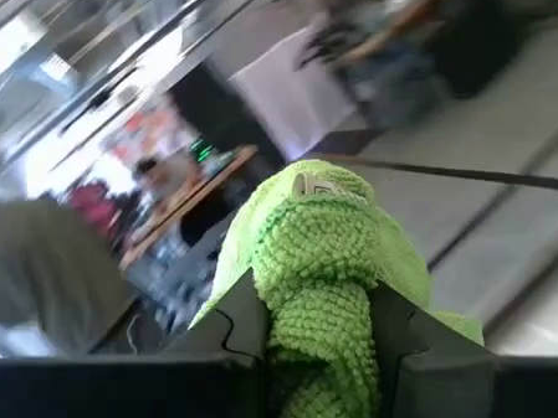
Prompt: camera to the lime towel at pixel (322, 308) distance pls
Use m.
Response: 0.069 m, roughly.

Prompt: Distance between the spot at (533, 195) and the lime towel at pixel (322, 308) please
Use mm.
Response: Close to 2148 mm.

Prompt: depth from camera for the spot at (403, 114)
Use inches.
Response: Its depth is about 146.8 in.

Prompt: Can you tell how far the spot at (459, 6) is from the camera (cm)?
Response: 298.1 cm, roughly.

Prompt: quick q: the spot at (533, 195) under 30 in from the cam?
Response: No.

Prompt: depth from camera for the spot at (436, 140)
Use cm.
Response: The spot at (436, 140) sits about 298.9 cm away.

